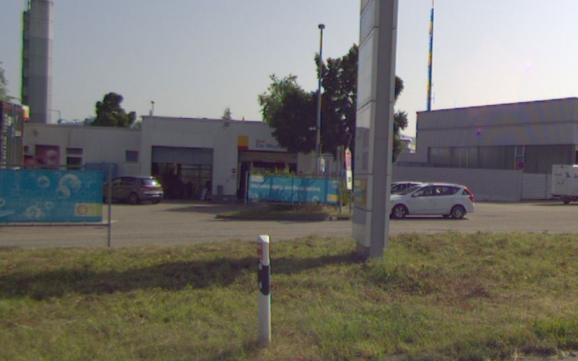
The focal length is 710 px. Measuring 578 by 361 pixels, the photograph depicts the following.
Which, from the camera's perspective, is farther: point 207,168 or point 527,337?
point 207,168

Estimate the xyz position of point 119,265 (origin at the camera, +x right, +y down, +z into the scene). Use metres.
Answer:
(-2.49, 1.24, 11.38)

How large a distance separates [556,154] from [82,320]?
57.4 m

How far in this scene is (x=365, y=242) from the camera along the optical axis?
1225cm

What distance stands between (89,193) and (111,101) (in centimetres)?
5914

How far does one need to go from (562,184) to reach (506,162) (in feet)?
46.7

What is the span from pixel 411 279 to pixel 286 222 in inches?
633

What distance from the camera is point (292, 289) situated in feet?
30.0

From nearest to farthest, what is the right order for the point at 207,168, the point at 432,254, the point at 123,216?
the point at 432,254
the point at 123,216
the point at 207,168

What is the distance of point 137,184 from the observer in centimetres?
3990

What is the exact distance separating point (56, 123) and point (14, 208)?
1455 inches

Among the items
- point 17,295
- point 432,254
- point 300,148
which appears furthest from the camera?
point 300,148

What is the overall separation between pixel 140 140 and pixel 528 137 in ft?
112

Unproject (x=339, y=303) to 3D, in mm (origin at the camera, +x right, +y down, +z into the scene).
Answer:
(603, 1372, 8248)

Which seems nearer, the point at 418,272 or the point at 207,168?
the point at 418,272

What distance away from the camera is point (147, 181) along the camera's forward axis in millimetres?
40339

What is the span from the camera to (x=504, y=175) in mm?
55677

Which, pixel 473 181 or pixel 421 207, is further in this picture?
pixel 473 181

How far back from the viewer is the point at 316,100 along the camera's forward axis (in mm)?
40286

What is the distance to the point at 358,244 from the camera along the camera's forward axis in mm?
13020

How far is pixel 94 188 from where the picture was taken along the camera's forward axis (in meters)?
15.1

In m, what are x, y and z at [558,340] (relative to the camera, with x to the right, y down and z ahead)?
(2.74, 1.57, 6.88)

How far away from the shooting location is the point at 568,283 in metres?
9.93
